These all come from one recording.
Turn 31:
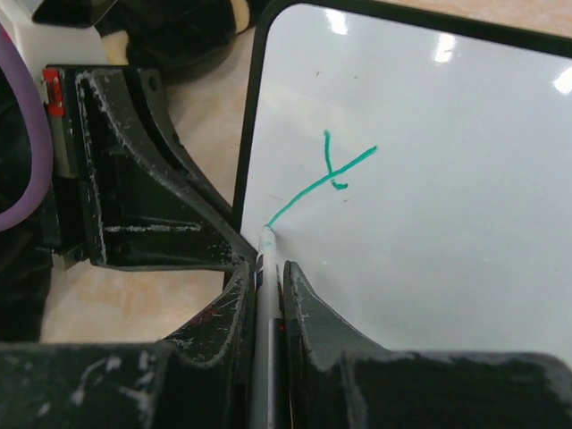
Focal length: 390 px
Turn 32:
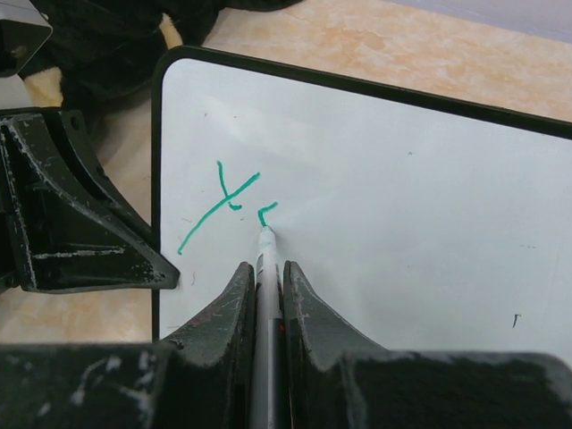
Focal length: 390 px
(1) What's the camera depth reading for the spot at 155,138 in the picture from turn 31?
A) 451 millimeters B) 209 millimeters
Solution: B) 209 millimeters
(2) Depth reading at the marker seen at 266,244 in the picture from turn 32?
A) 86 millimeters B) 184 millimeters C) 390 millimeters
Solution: B) 184 millimeters
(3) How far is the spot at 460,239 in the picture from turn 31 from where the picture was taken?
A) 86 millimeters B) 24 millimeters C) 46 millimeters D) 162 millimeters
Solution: D) 162 millimeters
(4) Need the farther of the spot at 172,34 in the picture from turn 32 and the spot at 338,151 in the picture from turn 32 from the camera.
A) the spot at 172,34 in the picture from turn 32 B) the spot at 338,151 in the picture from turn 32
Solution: A) the spot at 172,34 in the picture from turn 32
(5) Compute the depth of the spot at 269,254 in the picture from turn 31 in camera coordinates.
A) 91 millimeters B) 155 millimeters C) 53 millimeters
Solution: B) 155 millimeters
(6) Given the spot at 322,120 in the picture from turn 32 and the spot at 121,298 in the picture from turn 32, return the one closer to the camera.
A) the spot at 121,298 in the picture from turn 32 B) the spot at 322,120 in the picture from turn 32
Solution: B) the spot at 322,120 in the picture from turn 32
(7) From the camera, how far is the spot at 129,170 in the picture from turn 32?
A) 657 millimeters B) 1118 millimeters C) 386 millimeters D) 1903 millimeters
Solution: C) 386 millimeters
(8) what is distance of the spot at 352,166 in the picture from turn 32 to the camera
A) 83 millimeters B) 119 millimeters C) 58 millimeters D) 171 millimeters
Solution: D) 171 millimeters
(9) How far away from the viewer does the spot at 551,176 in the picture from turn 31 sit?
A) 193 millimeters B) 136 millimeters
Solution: B) 136 millimeters
